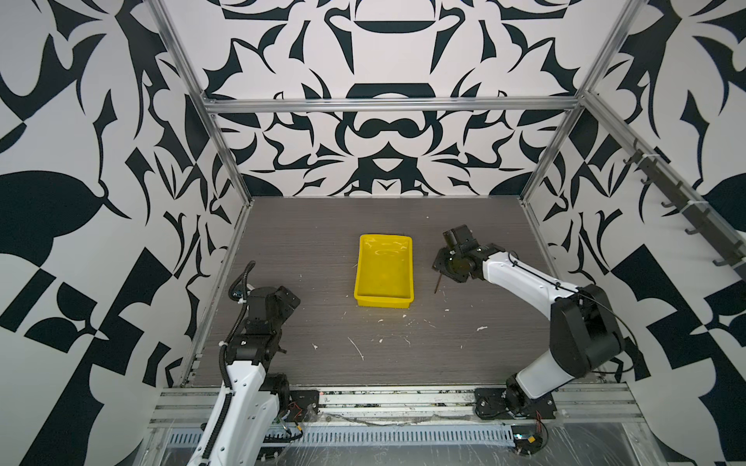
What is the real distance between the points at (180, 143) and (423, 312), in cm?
89.2
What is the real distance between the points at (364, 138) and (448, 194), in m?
0.446
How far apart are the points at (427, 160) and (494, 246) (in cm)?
56.7
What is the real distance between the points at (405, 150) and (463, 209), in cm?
35.7
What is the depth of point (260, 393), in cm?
63.2
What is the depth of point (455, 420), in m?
0.732
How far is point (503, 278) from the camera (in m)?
0.597
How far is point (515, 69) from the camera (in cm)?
88.6
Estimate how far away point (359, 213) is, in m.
1.235
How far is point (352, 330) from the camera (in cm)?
88.5
